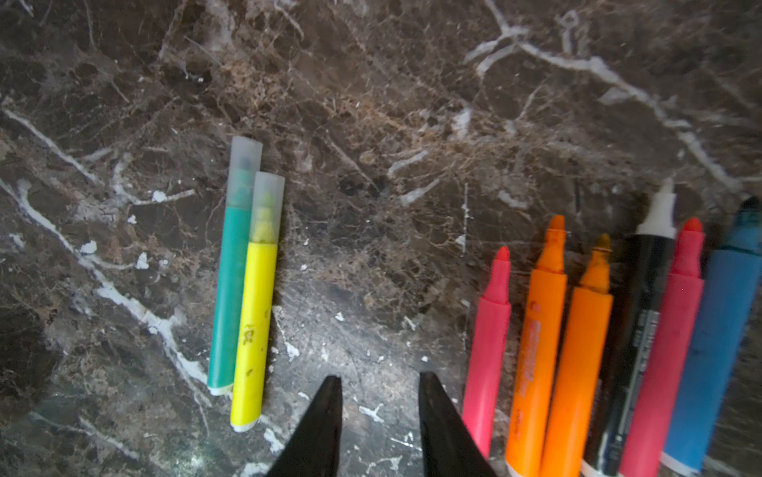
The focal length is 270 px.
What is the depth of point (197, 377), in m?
0.163
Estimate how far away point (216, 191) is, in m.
0.159
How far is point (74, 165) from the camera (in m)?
0.169
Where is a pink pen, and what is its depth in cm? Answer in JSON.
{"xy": [493, 315], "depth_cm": 13.1}
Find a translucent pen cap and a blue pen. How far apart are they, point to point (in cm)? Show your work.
Translucent pen cap: pixel (268, 183), depth: about 14.3 cm
Blue pen: pixel (691, 431), depth: about 12.1 cm
Difference across the image: about 23.0 cm
Depth difference = 14.3 - 12.1 = 2.2 cm
Straight-line distance = sqrt(difference across the image^2 + depth difference^2) = sqrt(23.0^2 + 2.2^2) = 23.1 cm
